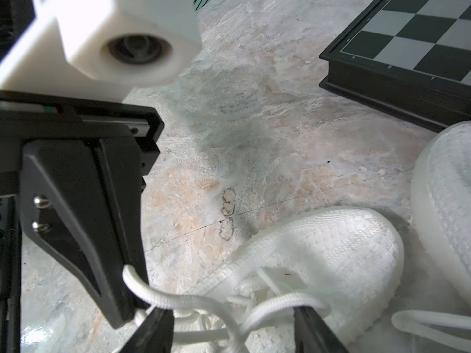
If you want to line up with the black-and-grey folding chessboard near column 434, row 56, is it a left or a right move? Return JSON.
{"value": "right"}
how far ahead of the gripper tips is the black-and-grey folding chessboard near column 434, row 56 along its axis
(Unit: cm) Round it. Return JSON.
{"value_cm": 16}
